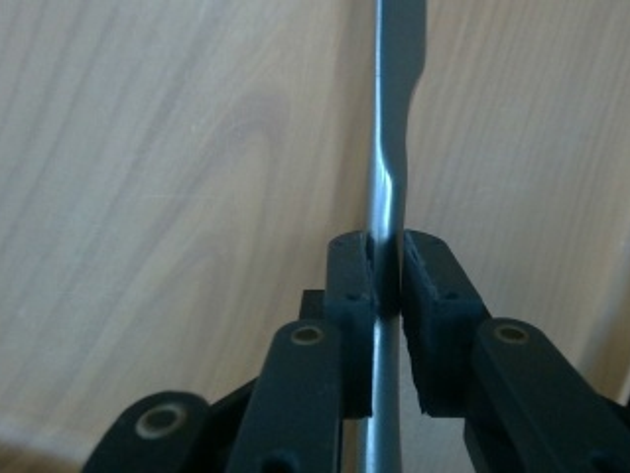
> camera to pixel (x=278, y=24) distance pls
Around 0.113 m.
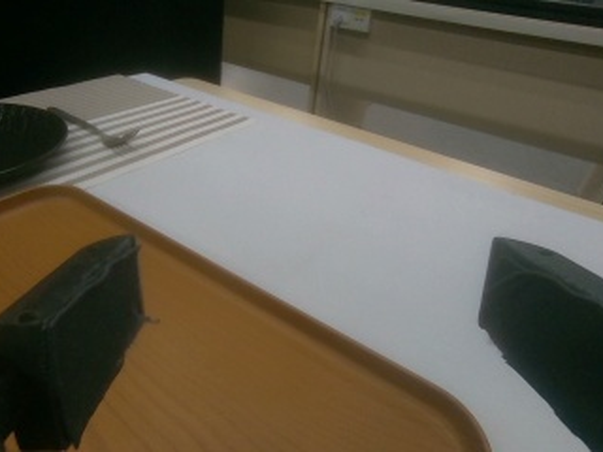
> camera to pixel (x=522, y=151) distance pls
Around 1.432 m.
